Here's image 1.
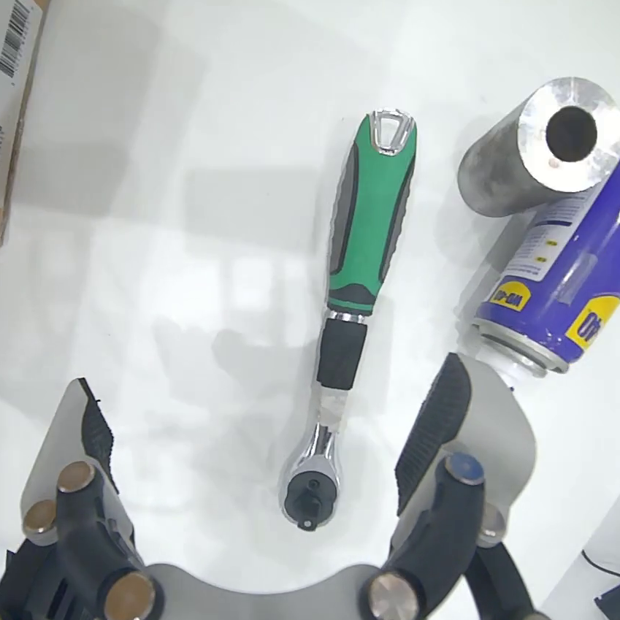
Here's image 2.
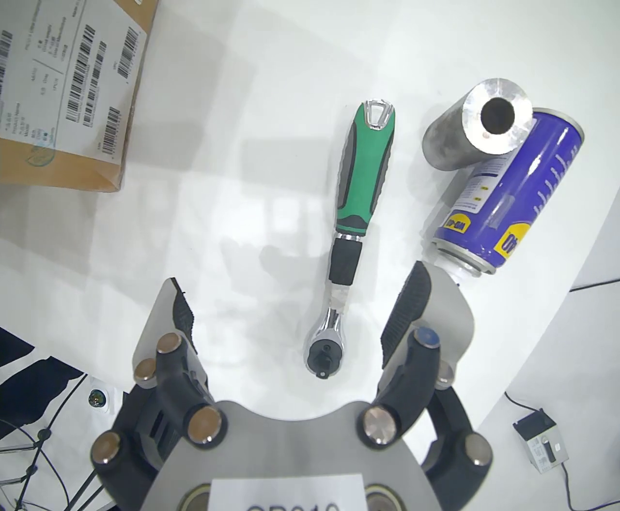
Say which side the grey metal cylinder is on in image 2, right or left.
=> right
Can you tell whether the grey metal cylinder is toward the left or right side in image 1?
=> right
